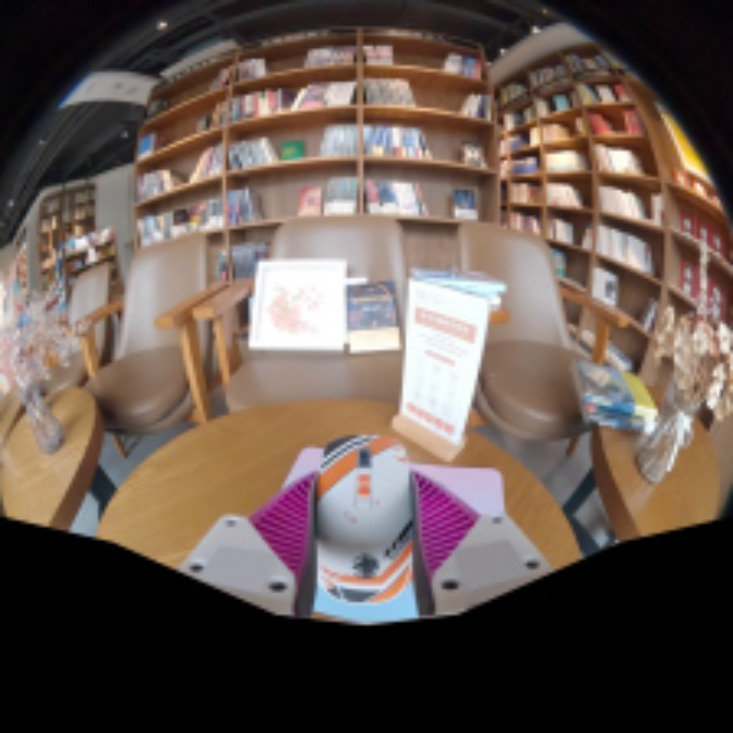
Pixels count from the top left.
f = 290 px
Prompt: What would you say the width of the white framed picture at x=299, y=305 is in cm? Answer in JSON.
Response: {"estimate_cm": 27.3}

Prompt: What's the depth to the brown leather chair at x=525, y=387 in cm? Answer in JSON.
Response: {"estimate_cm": 66.4}

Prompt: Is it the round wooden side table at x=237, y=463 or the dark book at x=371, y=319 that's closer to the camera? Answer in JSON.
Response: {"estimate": "round wooden side table"}

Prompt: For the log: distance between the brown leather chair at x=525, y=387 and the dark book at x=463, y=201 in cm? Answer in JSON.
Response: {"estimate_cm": 147.6}

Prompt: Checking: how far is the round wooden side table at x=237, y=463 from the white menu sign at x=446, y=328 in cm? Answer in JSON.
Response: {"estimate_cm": 31.1}

